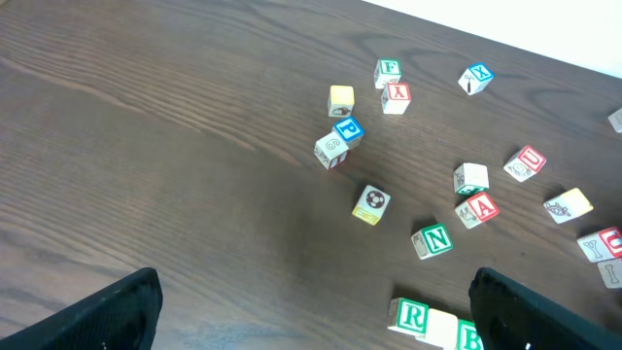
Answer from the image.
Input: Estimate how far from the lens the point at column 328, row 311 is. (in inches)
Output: 13 inches
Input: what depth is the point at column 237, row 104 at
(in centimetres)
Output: 43 centimetres
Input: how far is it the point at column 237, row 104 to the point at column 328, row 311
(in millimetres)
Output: 287 millimetres
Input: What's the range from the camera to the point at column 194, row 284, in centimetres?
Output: 33 centimetres
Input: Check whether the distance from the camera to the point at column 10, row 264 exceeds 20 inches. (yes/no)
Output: No
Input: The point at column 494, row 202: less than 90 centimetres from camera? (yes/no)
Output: Yes
